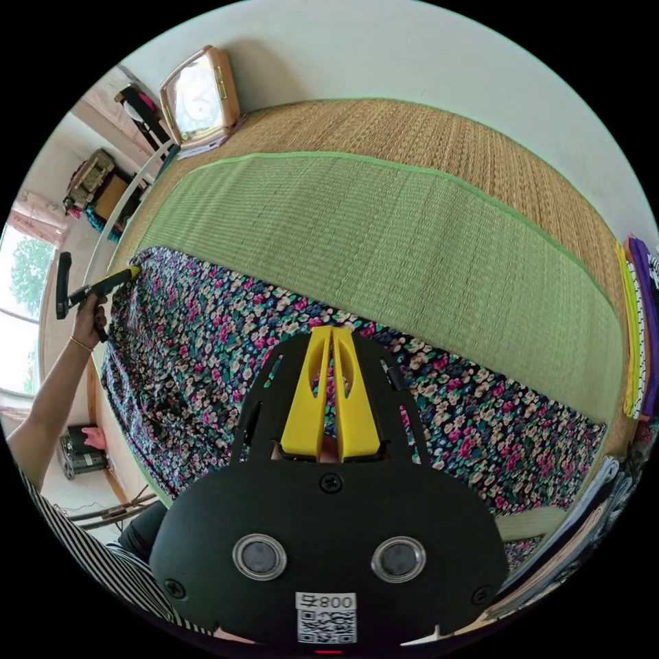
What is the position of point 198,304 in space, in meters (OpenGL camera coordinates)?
(-0.150, 0.035, -0.187)

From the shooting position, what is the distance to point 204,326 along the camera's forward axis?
0.591ft

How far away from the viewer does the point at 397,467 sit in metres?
0.047

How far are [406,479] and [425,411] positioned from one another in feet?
0.300

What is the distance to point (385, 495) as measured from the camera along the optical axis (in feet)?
0.134

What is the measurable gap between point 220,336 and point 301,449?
15.5cm

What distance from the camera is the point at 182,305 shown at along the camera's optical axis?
196 millimetres

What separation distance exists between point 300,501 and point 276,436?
0.025 meters

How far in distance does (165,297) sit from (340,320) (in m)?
0.252

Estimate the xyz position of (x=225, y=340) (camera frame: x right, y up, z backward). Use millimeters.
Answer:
(-101, -4, -170)

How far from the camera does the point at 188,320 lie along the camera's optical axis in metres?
0.189

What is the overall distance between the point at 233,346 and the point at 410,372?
0.154m

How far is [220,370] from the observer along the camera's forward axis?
0.167 meters

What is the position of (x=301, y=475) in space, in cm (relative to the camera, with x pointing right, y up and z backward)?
(-0.8, -3.9, -4.6)

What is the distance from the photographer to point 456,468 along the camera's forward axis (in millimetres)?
107

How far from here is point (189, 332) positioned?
186mm

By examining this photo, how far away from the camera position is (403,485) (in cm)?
4.3

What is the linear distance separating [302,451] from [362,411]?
0.027 meters
